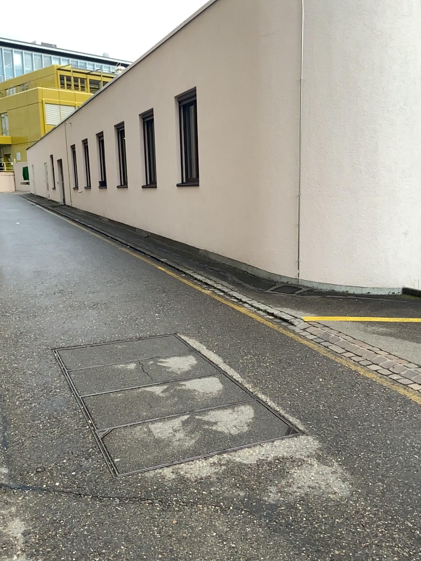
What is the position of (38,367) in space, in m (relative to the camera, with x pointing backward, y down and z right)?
(-4.25, 0.71, -1.40)

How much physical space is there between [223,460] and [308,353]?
2.00 m

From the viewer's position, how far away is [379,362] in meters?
4.42

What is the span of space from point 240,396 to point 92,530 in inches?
64.6

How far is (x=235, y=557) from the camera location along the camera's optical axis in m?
2.17

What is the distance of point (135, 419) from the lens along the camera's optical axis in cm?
339

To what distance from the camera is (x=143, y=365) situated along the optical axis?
14.2 ft

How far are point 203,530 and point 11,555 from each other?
2.64 feet

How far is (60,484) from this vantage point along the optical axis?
2.66 meters

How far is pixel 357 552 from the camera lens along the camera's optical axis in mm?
2198

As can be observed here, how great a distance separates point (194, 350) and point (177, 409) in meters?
1.22

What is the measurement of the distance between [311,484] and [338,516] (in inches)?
10.5

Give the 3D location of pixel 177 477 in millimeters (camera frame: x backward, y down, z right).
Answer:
(-2736, 1035, -175)

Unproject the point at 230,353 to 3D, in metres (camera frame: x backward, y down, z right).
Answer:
(-4.69, 0.66, 0.18)

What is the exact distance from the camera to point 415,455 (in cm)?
294

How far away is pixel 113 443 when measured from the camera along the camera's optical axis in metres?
3.08

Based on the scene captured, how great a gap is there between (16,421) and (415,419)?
257cm

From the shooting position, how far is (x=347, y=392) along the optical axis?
3826 mm
